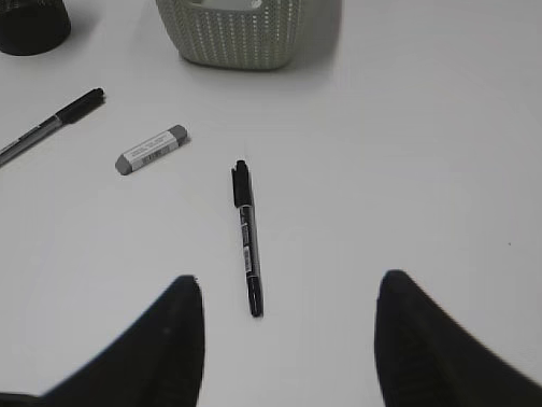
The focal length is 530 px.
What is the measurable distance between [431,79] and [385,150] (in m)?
0.112

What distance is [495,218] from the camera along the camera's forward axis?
412mm

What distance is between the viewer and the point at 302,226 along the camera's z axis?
410 millimetres

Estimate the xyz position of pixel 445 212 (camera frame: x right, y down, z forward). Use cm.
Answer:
(14.0, 0.7, 41.6)

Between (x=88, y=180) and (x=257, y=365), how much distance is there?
211 millimetres

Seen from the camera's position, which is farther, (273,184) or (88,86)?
(88,86)

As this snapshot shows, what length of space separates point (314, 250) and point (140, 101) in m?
0.227

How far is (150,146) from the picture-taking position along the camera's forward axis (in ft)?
1.473

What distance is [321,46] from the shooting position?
0.550 metres

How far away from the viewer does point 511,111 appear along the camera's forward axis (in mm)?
487

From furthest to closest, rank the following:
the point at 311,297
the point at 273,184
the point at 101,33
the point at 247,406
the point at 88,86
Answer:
the point at 101,33 → the point at 88,86 → the point at 273,184 → the point at 311,297 → the point at 247,406

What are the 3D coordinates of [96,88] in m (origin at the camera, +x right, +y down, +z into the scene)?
(-0.160, -0.106, 0.498)

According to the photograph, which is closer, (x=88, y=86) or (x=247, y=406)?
(x=247, y=406)

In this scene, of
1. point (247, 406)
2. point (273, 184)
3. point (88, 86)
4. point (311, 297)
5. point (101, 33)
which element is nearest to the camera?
point (247, 406)

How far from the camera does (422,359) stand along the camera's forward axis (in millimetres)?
87

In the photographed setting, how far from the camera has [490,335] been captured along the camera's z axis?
13.88 inches

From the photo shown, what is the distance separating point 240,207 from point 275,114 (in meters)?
0.116

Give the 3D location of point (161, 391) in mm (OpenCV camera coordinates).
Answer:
(-18, 31, 88)

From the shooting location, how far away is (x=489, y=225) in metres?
0.408

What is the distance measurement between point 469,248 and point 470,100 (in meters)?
0.171

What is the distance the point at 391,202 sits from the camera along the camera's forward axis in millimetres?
423

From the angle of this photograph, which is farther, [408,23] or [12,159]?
[408,23]
